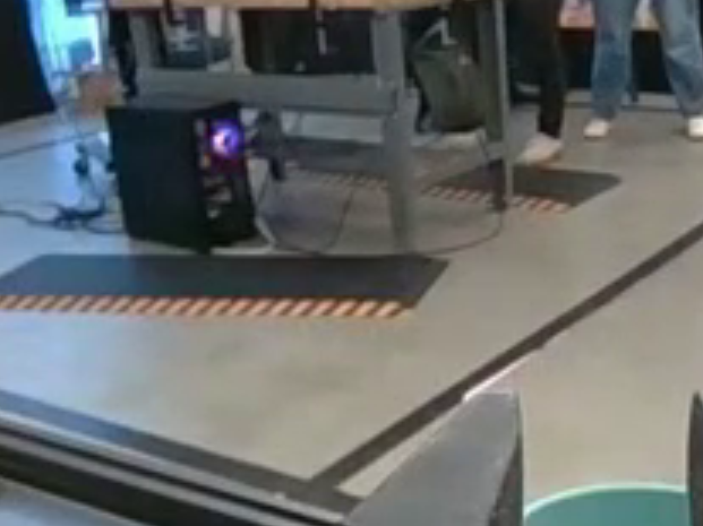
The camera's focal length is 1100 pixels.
What's the depth to the spot at <259, 113> in feet? 12.5 feet.
Is the spot at <249, 147> at a shallower depth than the spot at <677, 225>? Yes or no? No.
Distance between the spot at <500, 106> and the spot at <331, 422> please
Answer in feet. 6.0 feet.
how far away is the spot at <422, 235> from the camera in this shot
Answer in feet. 10.5 feet.
